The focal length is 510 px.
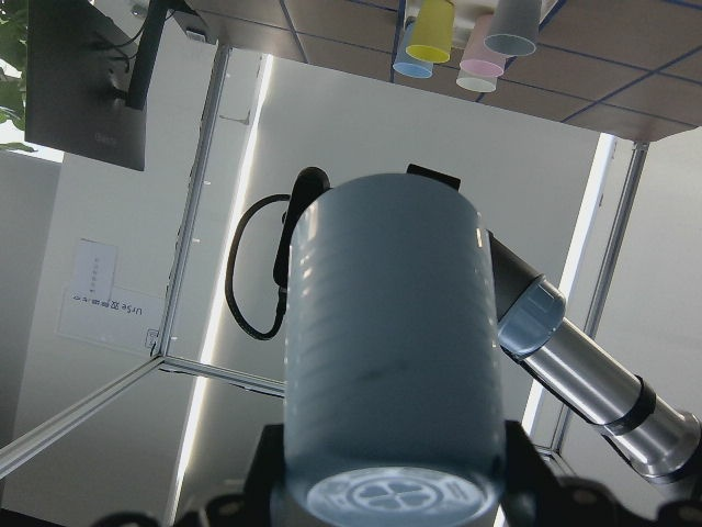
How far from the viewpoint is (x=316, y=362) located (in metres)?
0.133

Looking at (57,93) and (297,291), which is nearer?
(297,291)

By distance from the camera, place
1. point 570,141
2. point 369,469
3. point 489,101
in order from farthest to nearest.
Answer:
1. point 570,141
2. point 489,101
3. point 369,469

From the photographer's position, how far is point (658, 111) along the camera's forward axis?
1.133 metres

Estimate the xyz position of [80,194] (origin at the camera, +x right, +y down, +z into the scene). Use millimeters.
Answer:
(-1351, -318, 2469)

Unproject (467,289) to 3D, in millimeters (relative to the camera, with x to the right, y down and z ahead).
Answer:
(31, 8, 141)

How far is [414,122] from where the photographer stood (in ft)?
7.989

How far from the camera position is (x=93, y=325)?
2.511 m

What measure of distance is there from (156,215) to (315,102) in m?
0.946

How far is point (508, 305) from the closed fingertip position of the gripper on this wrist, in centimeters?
31.2

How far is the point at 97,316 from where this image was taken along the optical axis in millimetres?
2508

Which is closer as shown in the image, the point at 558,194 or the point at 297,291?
the point at 297,291

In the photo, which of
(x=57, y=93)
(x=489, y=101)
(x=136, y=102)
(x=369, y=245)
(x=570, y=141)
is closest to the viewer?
(x=369, y=245)

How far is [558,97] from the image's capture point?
3.921 ft

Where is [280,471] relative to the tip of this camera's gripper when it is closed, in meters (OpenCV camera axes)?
(-0.031, -0.005, -0.028)

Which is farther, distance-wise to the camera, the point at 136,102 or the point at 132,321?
the point at 132,321

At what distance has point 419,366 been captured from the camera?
12.3 centimetres

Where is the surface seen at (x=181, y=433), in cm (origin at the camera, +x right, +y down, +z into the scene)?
(-87.5, 86.0, 251.9)

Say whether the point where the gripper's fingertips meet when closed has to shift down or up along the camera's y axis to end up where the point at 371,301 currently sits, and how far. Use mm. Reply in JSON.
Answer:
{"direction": "up", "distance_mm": 49}

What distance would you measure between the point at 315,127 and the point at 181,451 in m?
1.717

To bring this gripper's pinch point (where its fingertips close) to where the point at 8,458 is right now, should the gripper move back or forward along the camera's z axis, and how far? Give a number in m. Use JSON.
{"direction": "forward", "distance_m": 0.658}

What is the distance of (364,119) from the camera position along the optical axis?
7.991 ft

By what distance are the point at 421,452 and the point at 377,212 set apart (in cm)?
6.6

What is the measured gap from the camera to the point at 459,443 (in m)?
0.117

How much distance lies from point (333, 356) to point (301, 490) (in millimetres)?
34

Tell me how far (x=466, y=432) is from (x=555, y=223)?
8.352 feet

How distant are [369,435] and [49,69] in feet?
3.598
